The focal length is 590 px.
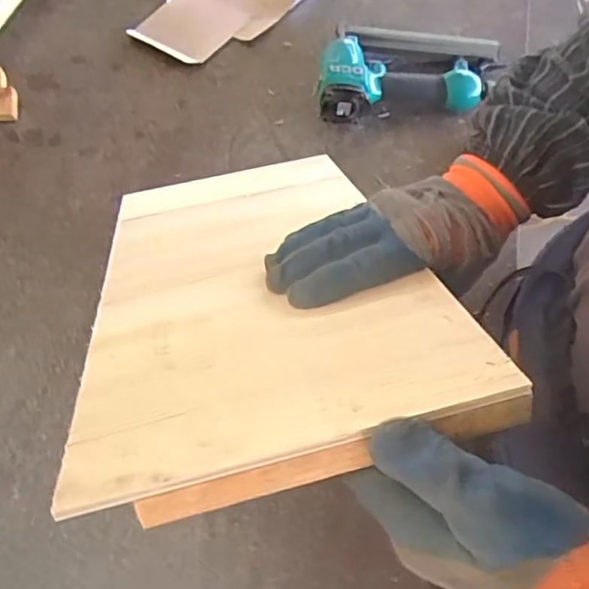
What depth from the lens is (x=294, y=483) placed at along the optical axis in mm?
284

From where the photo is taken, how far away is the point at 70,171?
27.27 inches

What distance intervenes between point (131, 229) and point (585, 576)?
447mm

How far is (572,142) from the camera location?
388 millimetres

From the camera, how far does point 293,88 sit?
741 millimetres

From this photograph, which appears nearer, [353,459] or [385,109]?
[353,459]

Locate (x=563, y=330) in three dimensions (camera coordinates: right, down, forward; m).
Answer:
(0.164, 0.022, 0.356)

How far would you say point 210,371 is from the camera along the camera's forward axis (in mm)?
339

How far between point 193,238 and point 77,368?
0.186 meters

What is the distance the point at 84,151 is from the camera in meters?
0.708

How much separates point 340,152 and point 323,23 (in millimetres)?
224

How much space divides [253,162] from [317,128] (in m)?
0.092

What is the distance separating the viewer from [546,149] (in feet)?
1.291

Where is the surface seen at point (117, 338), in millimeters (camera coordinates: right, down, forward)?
(-116, 29, 388)

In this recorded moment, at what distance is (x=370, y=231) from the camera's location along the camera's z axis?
0.399 meters

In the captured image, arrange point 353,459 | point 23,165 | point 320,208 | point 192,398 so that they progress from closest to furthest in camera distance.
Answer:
point 353,459 → point 192,398 → point 320,208 → point 23,165

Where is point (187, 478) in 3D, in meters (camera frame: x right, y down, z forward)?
(-0.049, 0.084, 0.273)

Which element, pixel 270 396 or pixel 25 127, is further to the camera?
pixel 25 127

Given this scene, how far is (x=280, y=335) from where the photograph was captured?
359 mm

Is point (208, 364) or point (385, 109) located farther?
point (385, 109)

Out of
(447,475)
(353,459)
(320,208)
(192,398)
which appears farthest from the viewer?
(320,208)

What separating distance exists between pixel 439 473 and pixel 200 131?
1.842 ft

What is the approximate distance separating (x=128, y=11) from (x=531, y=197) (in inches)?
26.21
